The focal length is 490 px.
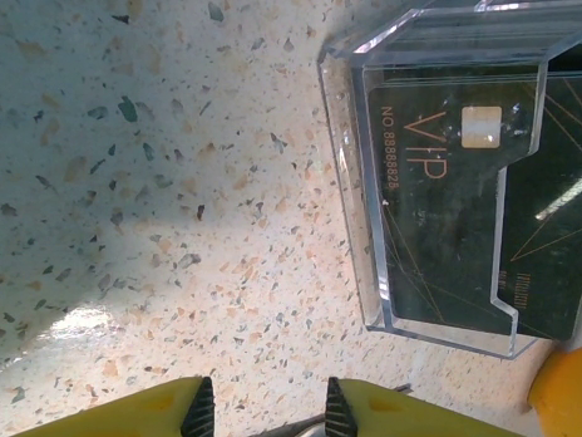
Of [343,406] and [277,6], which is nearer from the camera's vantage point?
[343,406]

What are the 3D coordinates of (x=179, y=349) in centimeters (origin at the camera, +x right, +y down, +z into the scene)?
(-2.8, 3.3, 12.1)

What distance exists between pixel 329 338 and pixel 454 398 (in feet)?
0.505

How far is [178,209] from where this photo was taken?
106 millimetres

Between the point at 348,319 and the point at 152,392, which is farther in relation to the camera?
the point at 348,319

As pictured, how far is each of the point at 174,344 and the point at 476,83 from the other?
9.4cm

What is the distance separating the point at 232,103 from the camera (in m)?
0.107

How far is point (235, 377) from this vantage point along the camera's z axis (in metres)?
0.140

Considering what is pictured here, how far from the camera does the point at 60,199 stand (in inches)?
3.44

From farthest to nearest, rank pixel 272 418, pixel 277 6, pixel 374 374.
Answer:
pixel 374 374
pixel 272 418
pixel 277 6

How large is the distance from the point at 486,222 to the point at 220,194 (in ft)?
0.233

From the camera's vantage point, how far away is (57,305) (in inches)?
3.70

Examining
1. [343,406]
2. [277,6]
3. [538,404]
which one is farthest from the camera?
[538,404]

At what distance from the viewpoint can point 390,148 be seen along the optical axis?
5.22 inches

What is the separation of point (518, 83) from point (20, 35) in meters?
0.097

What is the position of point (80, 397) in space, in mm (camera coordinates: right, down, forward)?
(-47, 40, 105)

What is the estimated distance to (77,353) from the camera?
0.330 ft

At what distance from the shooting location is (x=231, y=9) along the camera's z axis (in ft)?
0.324

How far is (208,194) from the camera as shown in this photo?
0.111 m

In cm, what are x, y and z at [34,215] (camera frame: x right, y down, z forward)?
(-4.6, -0.1, 8.5)

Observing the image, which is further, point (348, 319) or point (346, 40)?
point (348, 319)

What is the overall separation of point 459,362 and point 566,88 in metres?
0.195

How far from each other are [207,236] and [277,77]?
0.133ft
